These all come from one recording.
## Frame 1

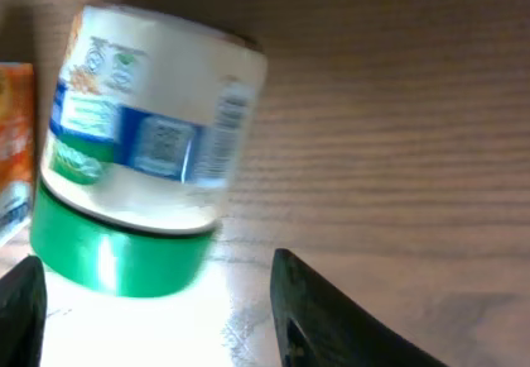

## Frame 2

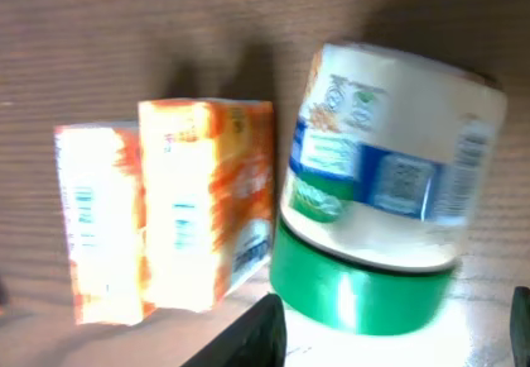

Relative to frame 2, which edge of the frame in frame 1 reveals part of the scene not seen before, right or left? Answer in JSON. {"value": "right"}
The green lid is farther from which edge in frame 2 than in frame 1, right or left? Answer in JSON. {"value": "left"}
